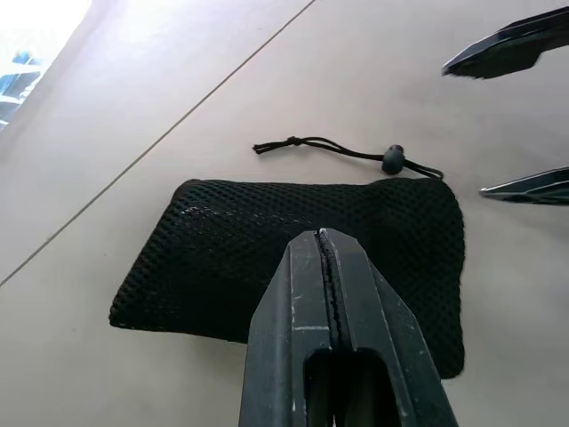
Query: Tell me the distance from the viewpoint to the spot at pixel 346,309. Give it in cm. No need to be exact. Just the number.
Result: 6
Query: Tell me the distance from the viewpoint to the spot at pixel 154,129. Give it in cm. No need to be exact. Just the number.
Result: 23
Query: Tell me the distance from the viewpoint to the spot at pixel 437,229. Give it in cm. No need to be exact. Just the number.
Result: 15
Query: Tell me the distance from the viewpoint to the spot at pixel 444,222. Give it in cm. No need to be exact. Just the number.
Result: 15
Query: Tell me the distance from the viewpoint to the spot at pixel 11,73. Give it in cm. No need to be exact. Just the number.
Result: 25
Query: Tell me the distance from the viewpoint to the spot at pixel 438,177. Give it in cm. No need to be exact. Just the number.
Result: 22
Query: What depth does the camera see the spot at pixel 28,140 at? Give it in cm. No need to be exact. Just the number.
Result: 23
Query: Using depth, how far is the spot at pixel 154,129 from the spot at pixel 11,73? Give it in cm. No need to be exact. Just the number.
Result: 12
